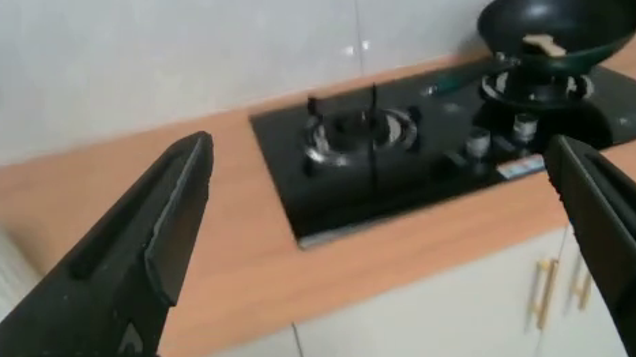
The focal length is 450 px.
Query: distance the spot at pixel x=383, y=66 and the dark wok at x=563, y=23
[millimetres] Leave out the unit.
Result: 405
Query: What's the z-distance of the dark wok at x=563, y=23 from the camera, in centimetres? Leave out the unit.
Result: 76.4
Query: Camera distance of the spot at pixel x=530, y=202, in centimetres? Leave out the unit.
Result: 59.0
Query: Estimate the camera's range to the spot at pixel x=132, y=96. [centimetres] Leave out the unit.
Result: 92.6
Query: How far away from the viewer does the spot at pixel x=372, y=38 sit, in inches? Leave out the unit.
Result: 39.3
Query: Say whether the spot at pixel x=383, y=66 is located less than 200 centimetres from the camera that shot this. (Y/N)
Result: Y.
